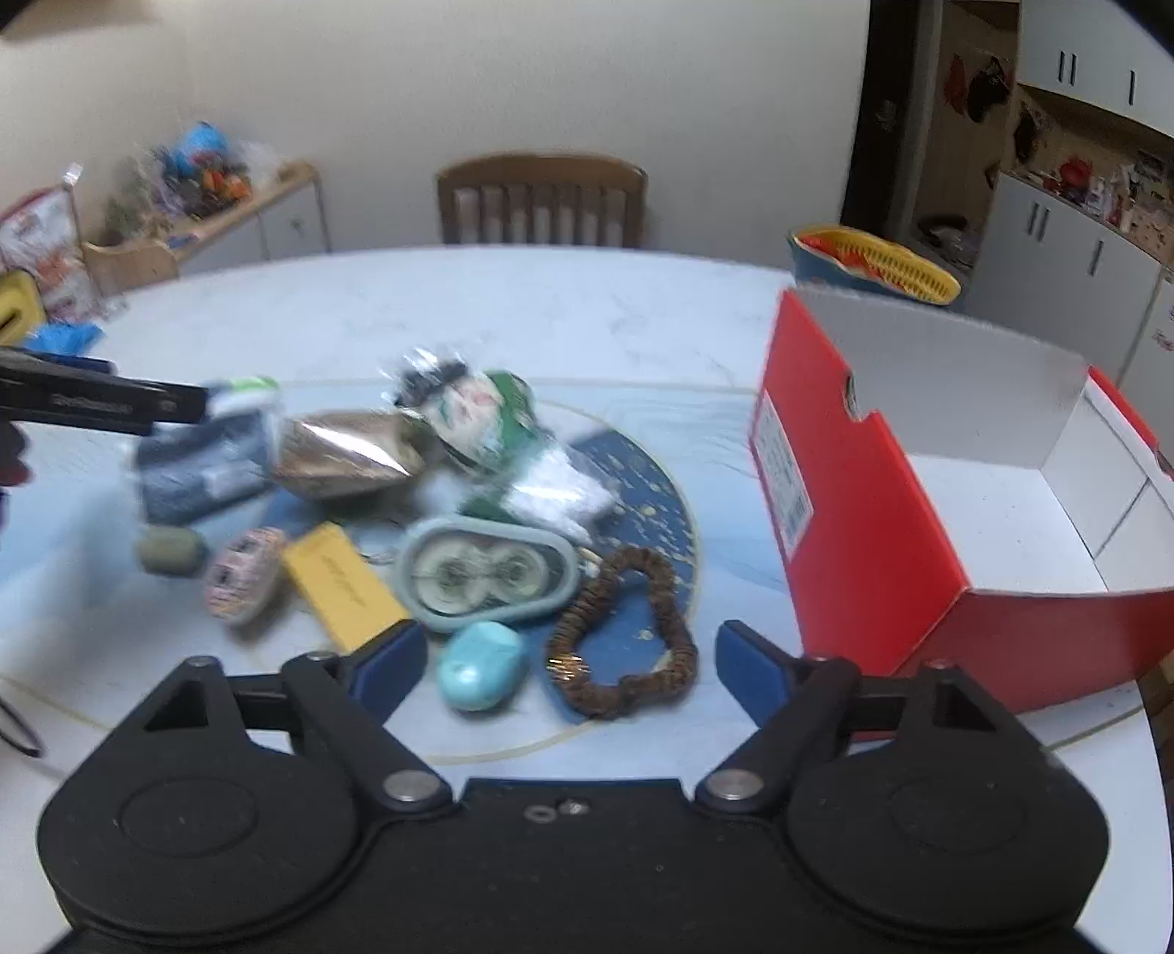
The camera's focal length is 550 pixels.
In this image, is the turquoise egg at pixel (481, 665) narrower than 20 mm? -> no
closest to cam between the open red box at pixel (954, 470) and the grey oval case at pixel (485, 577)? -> Closer: the grey oval case
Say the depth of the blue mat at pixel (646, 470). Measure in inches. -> Depth: 12.6 in.
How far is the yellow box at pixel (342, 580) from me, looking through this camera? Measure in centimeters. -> The yellow box at pixel (342, 580) sits about 21.5 cm away.
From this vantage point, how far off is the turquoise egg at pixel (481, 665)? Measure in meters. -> Close to 0.202 m.
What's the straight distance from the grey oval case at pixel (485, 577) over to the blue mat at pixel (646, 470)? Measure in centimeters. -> Estimated: 12.9 cm.
